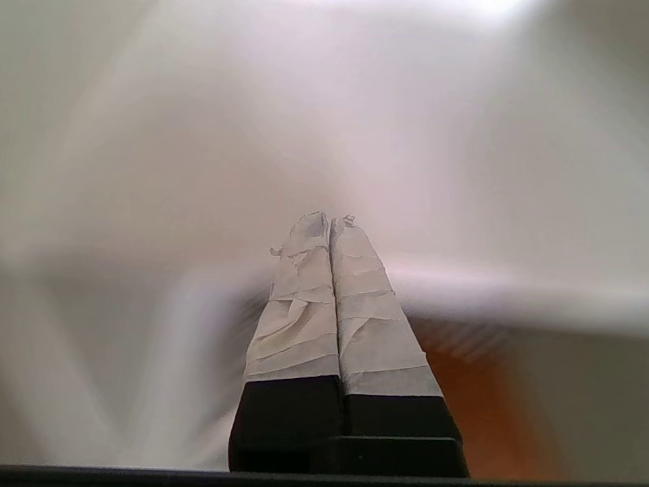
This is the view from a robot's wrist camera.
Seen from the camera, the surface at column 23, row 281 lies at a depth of 237 mm.
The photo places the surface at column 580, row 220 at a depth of 309 mm.
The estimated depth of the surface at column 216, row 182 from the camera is 252 mm.
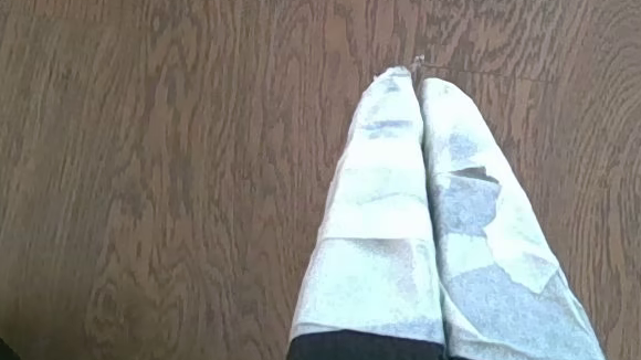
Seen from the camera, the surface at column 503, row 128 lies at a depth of 659 mm.
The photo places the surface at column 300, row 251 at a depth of 649 mm.
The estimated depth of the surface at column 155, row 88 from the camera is 666 mm.
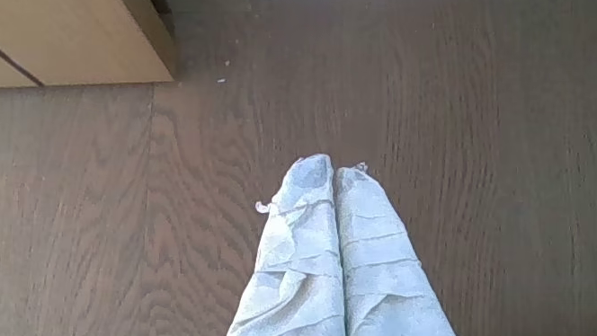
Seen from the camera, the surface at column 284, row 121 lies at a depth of 680 mm.
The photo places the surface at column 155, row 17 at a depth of 601 mm.
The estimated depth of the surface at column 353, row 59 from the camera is 696 mm.
